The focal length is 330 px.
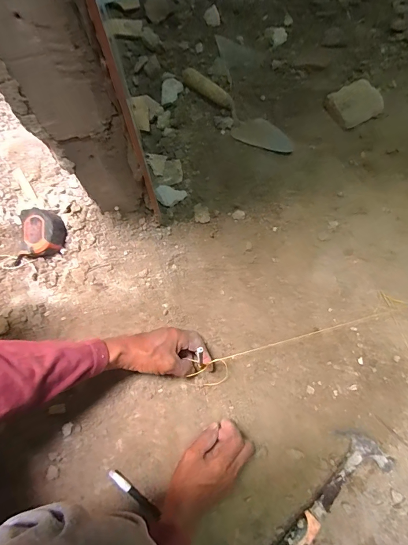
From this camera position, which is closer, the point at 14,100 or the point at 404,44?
the point at 14,100

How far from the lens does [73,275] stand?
2.036 feet

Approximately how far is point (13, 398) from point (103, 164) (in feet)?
1.121

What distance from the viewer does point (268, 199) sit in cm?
69.3

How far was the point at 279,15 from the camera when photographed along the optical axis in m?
0.911

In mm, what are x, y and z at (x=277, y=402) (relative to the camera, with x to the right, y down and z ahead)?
(124, 218, 553)

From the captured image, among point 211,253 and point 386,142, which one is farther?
point 386,142

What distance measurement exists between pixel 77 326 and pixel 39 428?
6.55 inches

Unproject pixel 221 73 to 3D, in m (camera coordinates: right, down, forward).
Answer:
(0.043, -0.479, 0.807)

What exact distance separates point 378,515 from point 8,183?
0.936m

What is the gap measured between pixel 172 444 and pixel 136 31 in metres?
1.003

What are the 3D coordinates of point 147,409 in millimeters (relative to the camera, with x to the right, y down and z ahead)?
(-90, 217, 522)

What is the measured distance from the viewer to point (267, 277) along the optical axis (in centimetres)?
63.5

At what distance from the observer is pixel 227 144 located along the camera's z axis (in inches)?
30.16

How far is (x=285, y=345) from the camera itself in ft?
1.929

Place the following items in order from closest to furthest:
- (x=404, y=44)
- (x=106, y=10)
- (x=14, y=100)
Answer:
(x=14, y=100) → (x=404, y=44) → (x=106, y=10)

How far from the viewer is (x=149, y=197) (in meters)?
0.614

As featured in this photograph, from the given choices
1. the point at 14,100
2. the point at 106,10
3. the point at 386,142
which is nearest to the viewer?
the point at 14,100

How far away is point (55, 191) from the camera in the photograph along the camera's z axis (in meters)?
0.717

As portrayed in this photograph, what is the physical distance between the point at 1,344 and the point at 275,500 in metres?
0.450

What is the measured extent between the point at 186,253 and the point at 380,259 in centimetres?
37.4

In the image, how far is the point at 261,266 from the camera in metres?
0.647

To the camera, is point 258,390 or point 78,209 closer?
point 258,390
